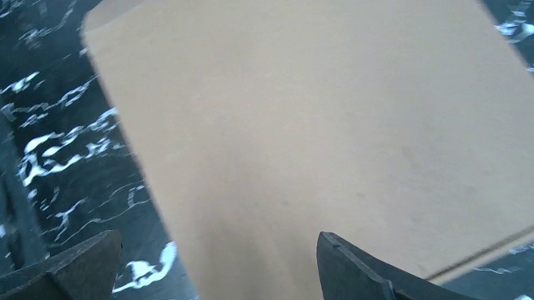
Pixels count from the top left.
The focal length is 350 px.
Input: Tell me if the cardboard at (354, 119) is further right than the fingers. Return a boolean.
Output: True
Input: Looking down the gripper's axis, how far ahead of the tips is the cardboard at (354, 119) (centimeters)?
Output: Around 9.7 centimeters
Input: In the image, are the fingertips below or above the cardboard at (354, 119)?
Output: Below
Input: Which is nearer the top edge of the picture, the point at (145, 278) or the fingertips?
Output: The fingertips
